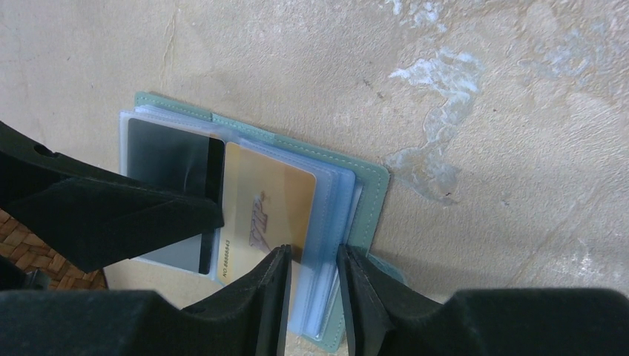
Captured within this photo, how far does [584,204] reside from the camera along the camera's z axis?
0.367 feet

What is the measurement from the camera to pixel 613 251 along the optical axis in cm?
11.1

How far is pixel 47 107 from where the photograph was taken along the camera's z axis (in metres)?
0.252

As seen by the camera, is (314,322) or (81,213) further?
(314,322)

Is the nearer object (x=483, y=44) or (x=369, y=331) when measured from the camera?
(x=369, y=331)

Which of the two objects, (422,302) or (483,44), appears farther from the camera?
(483,44)

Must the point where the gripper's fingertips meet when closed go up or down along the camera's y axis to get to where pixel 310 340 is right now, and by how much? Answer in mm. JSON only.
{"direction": "down", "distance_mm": 53}

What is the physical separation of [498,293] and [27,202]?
6.85 inches

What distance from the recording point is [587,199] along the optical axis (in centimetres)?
11.1

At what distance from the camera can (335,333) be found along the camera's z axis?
0.171 metres

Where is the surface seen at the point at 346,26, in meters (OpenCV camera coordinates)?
(0.011, -0.066, 0.136)

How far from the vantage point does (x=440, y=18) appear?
0.119 metres

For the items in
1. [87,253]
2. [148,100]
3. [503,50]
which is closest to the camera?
[503,50]

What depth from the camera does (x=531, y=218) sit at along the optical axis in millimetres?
120

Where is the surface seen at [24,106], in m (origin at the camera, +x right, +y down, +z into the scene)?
(-0.249, -0.063, 0.267)

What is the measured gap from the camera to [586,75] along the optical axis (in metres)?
0.104

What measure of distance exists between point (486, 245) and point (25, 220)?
19.6 cm

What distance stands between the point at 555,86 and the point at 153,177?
19.1 centimetres

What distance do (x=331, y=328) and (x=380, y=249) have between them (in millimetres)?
56

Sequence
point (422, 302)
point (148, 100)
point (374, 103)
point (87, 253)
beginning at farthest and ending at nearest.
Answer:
point (148, 100) → point (87, 253) → point (374, 103) → point (422, 302)

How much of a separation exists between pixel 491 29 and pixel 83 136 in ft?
0.884

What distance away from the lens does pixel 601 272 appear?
0.374 feet

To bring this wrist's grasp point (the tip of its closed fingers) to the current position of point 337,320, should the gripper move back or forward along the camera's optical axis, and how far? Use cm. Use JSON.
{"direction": "forward", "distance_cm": 2.2}

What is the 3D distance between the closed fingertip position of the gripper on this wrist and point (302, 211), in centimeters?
2.5

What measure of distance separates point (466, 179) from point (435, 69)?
0.147 ft

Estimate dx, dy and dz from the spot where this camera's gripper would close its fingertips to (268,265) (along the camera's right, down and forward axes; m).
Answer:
(-0.017, -0.005, -0.028)

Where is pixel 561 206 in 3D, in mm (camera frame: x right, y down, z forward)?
(87, 9, 115)
